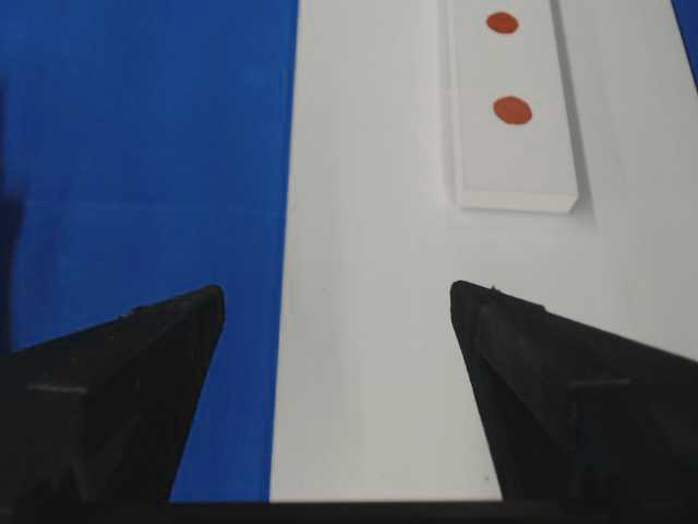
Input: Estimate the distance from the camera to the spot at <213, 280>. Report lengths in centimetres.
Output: ~32.9 centimeters
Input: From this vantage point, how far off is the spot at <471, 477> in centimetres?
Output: ~28.3 centimeters
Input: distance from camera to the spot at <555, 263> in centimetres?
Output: ~32.9 centimeters
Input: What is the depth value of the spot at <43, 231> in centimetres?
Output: ~33.6 centimeters
